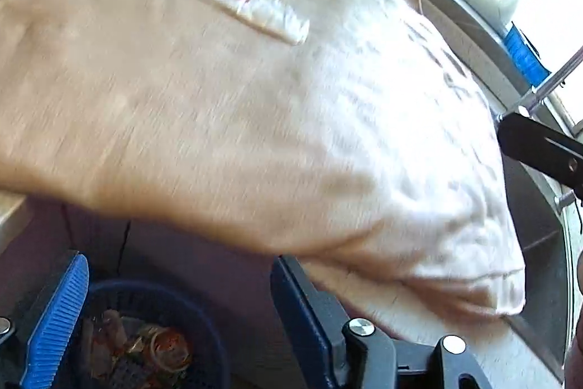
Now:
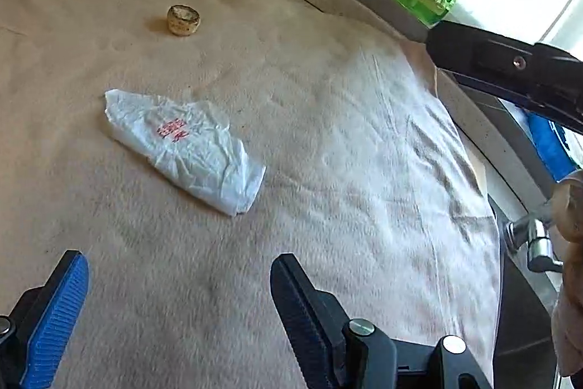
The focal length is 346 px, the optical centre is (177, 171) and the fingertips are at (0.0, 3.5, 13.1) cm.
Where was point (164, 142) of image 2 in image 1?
[239, 2]
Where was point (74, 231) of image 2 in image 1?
[191, 42]
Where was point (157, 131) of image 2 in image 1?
out of view
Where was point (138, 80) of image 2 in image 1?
out of view
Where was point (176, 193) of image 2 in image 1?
[253, 30]
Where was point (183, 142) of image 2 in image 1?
[252, 3]
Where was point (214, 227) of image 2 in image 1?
[283, 48]
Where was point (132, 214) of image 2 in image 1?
[229, 36]
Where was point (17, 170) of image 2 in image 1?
[138, 10]
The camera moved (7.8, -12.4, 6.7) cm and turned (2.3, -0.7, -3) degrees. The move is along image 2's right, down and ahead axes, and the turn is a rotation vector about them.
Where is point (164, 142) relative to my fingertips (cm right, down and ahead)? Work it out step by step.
In image 1: (239, 2)
Lens distortion: too large to triangulate
Depth ≈ 23.1 cm
Right of the camera = (x − centre x) × depth / focal length = (164 − 177) × 23.1 / 346 = -0.9 cm
Down from the camera = (y − centre y) × depth / focal length = (142 − 171) × 23.1 / 346 = -1.9 cm
From the fingertips = (right, down, depth) − fingertips = (-0.9, -1.9, 23.1) − (0.0, 3.5, 13.1) = (-0.9, -5.4, 10.0) cm
Between the fingers? no
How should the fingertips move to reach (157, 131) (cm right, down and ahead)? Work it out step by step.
In image 1: out of view, so can't triangulate
Depth ≈ 23.6 cm
Right of the camera = (x − centre x) × depth / focal length = (157 − 177) × 23.6 / 346 = -1.4 cm
Down from the camera = (y − centre y) × depth / focal length = (131 − 171) × 23.6 / 346 = -2.7 cm
From the fingertips = (right, down, depth) − fingertips = (-1.4, -2.7, 23.6) − (0.0, 3.5, 13.1) = (-1.4, -6.2, 10.5) cm
Between the fingers? no
